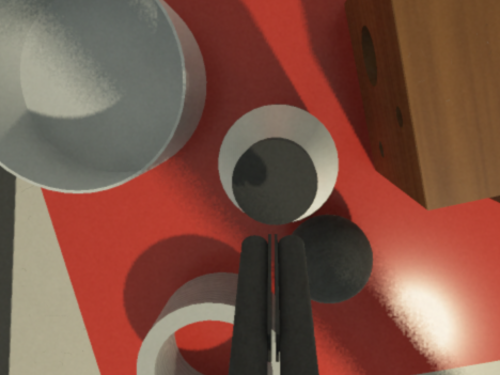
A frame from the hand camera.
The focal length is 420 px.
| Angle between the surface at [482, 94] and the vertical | 90 degrees |
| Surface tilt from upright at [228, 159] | 26 degrees |
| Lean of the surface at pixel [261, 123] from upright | 26 degrees |
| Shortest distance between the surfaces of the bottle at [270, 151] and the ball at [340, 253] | 2.2 cm |
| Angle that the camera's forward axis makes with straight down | 12 degrees |
